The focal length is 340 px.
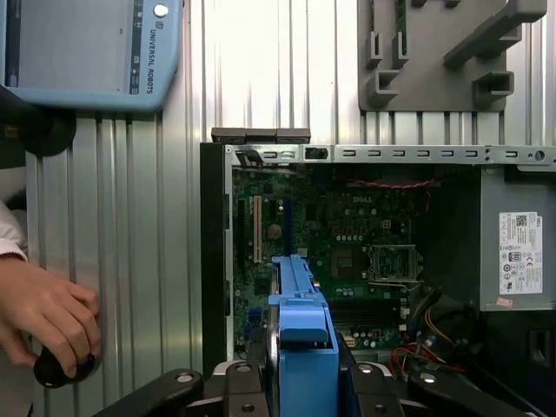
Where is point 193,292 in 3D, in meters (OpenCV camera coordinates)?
(-0.116, 0.110, 0.471)

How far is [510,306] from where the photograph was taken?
12.76 inches

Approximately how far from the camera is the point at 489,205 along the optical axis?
1.055ft

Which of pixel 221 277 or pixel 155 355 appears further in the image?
pixel 155 355

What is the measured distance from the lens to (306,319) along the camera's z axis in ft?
0.416

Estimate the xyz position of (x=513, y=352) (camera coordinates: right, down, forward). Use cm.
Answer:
(28.2, 16.7, 40.6)

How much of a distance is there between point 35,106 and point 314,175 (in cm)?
36.2

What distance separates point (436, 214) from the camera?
1.334 feet

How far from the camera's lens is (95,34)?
429 millimetres

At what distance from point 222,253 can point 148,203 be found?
0.217m

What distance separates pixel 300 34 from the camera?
46.6 cm

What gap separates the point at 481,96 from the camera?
455 millimetres

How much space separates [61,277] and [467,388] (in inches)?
19.89

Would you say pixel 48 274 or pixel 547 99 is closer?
pixel 48 274

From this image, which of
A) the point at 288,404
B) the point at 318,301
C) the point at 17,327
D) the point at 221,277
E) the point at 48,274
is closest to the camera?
the point at 288,404

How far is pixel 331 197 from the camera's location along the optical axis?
45.9cm

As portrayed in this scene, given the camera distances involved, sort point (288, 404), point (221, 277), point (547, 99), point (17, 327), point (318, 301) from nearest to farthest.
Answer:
1. point (288, 404)
2. point (318, 301)
3. point (221, 277)
4. point (17, 327)
5. point (547, 99)

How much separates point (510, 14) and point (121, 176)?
0.487 metres

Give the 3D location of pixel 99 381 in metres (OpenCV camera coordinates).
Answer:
(-0.247, 0.235, 0.471)

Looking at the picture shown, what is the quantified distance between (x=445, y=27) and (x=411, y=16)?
50mm

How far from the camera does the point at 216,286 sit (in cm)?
29.7

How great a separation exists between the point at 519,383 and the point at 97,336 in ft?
1.702

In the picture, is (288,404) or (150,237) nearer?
(288,404)
